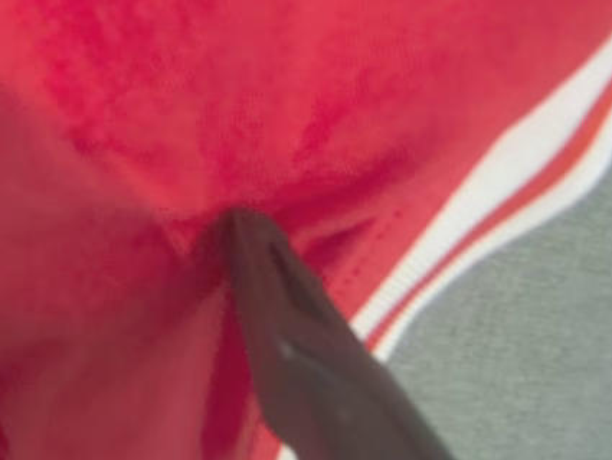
depth reading for point x=599, y=294 ... 22 centimetres
depth to point x=493, y=436 ... 21 centimetres
lens-to-point x=566, y=417 distance ... 23 centimetres
point x=462, y=313 or point x=573, y=332 farther away ... point x=573, y=332
depth to point x=504, y=372 ... 20 centimetres
point x=462, y=313 to point x=504, y=372 dist ... 3 centimetres
